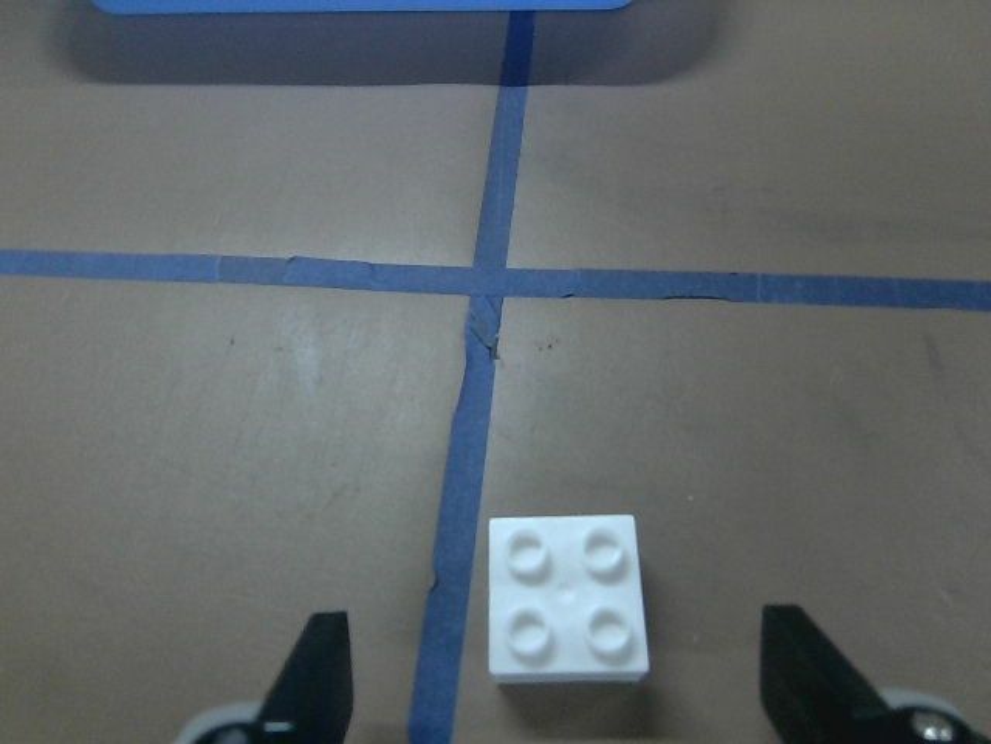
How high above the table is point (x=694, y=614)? 0 mm
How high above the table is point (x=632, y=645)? 20 mm
